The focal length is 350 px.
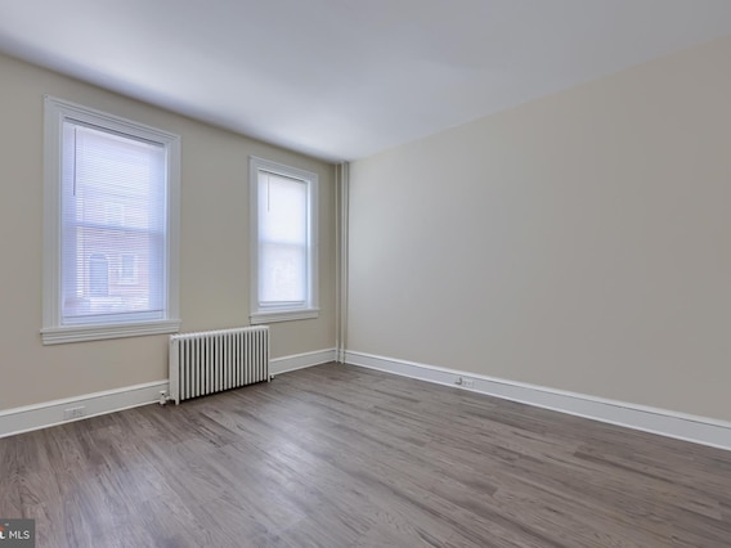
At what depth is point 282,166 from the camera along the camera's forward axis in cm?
462

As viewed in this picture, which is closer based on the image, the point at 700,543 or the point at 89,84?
the point at 700,543

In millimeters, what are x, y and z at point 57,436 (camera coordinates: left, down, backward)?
(2354, 1242, -2642)

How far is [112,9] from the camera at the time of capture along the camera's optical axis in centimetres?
221

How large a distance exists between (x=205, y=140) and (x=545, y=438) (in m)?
4.31

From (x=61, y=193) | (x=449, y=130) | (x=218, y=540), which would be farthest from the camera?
(x=449, y=130)

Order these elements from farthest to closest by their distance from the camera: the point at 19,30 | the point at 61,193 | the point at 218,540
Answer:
the point at 61,193
the point at 19,30
the point at 218,540

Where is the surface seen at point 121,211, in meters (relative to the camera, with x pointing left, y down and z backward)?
(2.29, -0.59, -3.26)

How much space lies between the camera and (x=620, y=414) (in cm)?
300

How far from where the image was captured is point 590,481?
85.3 inches

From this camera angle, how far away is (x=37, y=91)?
2.81 metres

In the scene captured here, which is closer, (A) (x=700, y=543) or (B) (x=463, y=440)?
(A) (x=700, y=543)

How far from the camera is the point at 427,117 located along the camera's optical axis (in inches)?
151

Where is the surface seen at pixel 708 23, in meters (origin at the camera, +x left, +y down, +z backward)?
(-2.34, -1.71, -2.47)

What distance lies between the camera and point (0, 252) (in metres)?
2.63

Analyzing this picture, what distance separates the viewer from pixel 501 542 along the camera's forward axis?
65.4 inches

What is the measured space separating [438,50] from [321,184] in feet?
9.14

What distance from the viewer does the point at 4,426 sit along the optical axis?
103 inches

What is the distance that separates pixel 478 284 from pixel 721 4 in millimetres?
2631

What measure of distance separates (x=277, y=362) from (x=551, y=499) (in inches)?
131

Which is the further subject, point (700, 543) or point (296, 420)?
point (296, 420)

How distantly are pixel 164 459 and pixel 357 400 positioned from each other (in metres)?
1.76

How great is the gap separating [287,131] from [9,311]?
305 cm
